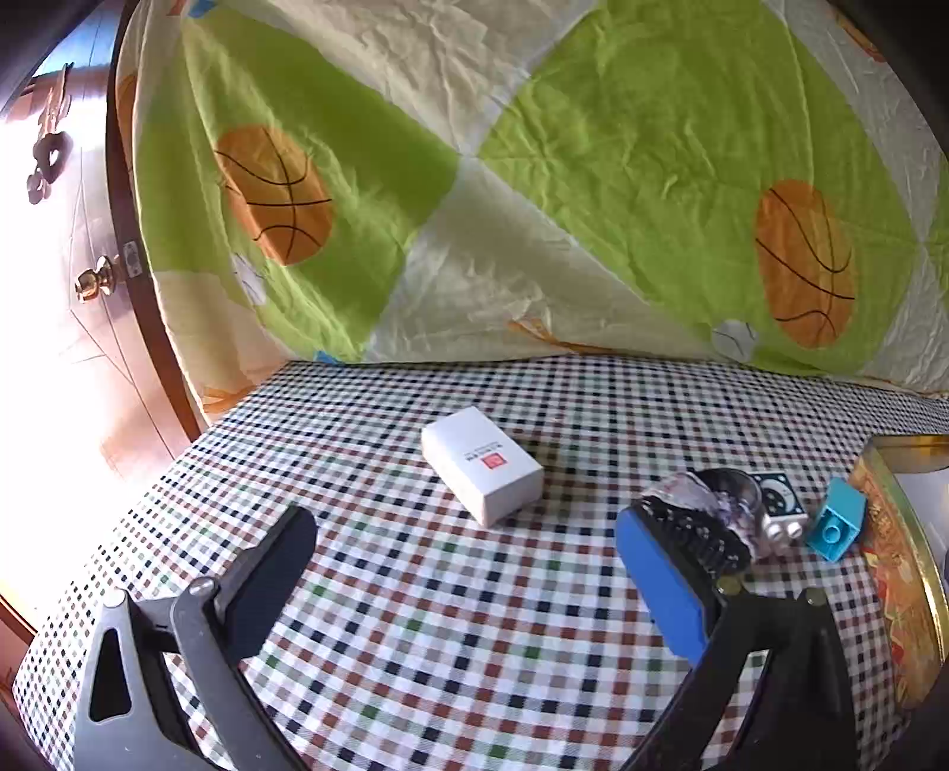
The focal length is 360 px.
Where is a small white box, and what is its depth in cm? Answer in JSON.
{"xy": [475, 459], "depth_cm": 20.6}
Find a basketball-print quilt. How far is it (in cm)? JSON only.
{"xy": [360, 180], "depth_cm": 26.4}
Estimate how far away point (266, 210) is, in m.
0.277
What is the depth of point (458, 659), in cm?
13.1
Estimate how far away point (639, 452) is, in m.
0.231
